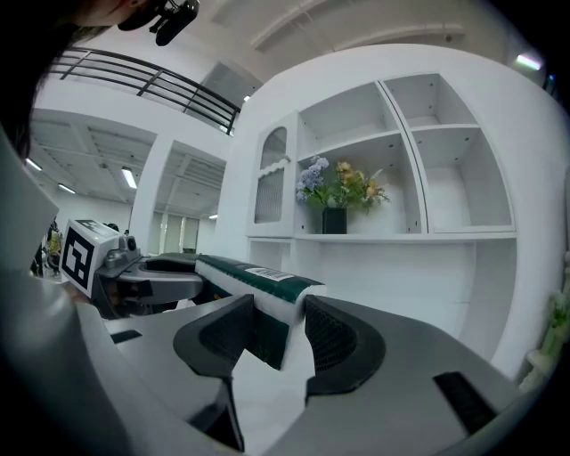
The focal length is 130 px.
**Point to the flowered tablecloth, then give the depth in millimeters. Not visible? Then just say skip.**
skip

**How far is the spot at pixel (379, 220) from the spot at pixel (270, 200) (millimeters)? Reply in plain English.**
Roughly 485 mm.

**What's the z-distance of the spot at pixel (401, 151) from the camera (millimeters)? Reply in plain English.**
Maybe 349 mm.

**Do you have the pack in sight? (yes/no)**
Yes

